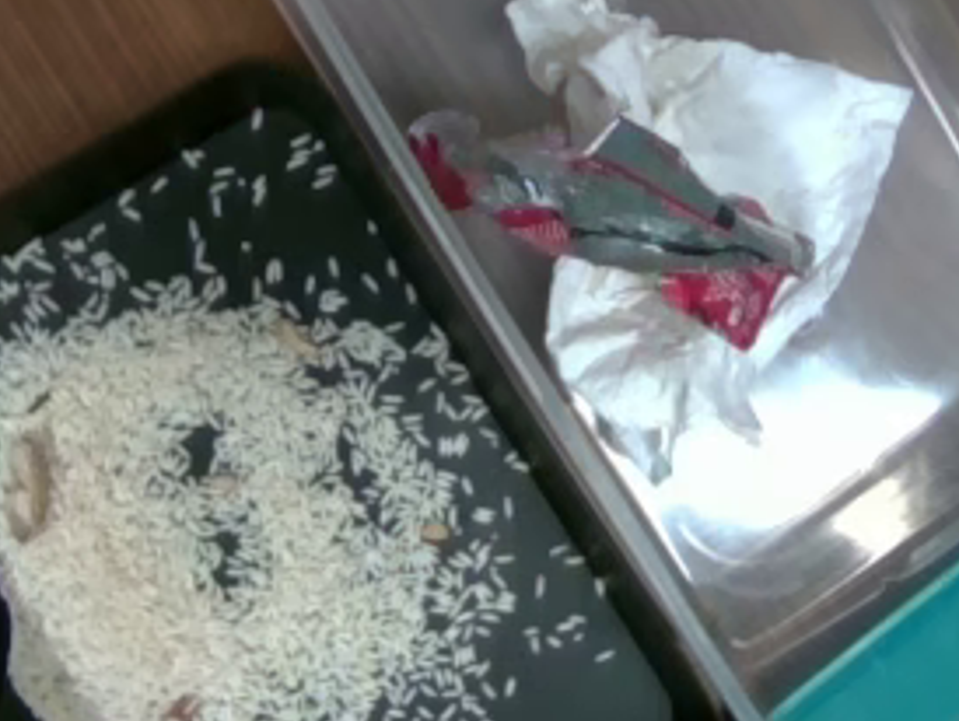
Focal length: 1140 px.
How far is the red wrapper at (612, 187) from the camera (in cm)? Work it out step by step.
Physical span ≈ 3.8 cm
Edge pixels: (578, 258), (641, 129)
Apparent span = sqrt((641 - 578)^2 + (258 - 129)^2) = 144 px
Depth = focal length * physical span / apparent span = 1140 * 3.8 / 144 = 30.1 cm
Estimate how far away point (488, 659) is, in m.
0.370
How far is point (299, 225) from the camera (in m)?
0.365
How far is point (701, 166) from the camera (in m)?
0.357
